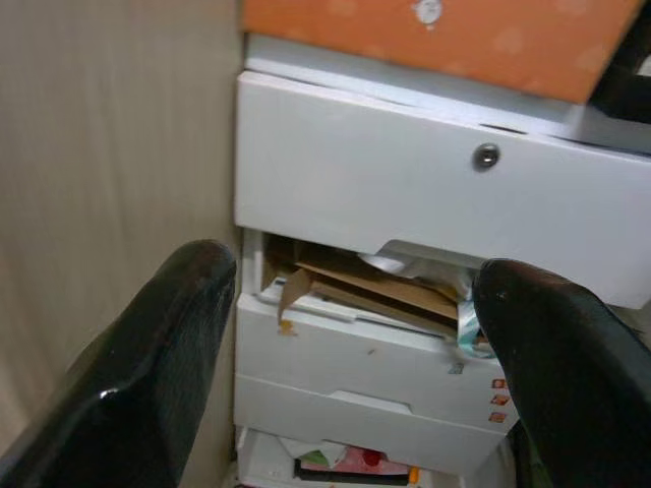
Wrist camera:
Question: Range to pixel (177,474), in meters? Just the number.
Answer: 0.070

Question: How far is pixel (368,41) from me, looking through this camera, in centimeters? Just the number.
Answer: 32.5

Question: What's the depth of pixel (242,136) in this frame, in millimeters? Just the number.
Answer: 371

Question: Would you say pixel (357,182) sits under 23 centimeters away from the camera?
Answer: nope

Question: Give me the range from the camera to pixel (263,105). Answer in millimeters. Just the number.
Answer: 351

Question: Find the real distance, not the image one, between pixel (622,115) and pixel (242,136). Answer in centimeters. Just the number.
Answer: 30.8

